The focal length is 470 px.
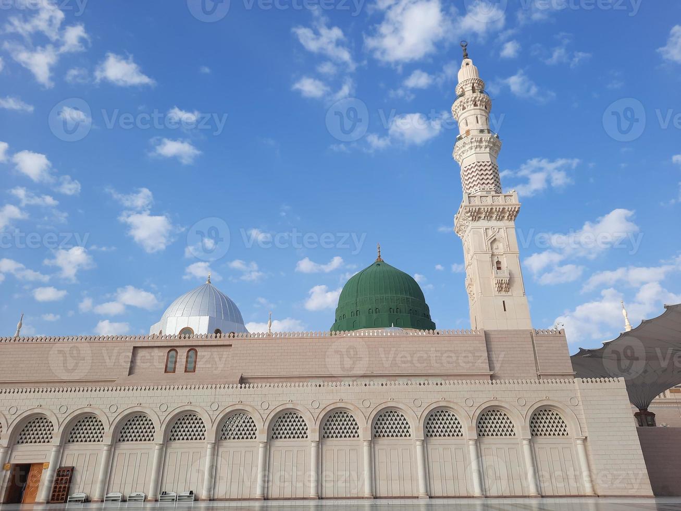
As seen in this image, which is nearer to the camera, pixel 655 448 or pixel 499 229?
pixel 655 448

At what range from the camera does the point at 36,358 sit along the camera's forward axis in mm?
21938

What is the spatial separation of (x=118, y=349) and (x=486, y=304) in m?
18.7

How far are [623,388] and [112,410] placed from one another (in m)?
20.1

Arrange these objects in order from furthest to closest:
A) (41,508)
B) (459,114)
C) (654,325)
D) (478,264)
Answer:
1. (459,114)
2. (478,264)
3. (654,325)
4. (41,508)

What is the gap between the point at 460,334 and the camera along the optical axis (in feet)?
73.9

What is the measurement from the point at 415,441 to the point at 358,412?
95.0 inches

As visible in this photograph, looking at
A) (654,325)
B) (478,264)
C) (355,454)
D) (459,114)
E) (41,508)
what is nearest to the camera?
(41,508)

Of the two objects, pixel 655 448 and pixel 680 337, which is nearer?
pixel 655 448

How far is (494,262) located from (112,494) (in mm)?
20992

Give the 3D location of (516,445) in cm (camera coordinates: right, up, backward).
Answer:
(679, -731, -1806)

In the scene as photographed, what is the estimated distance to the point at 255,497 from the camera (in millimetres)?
17234

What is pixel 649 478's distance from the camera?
18500 mm

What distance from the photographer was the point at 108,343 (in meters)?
22.3

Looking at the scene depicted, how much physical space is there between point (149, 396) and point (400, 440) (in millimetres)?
10062

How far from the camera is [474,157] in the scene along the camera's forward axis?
2920 cm

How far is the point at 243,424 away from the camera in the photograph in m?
18.5

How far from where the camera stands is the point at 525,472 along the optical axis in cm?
1761

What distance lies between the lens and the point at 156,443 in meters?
18.0

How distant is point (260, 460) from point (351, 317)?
1818cm

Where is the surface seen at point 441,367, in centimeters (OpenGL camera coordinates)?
(467, -519, -2175)

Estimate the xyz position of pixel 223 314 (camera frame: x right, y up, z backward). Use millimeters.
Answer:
(-7743, -3906, -30922)

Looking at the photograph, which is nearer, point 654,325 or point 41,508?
point 41,508
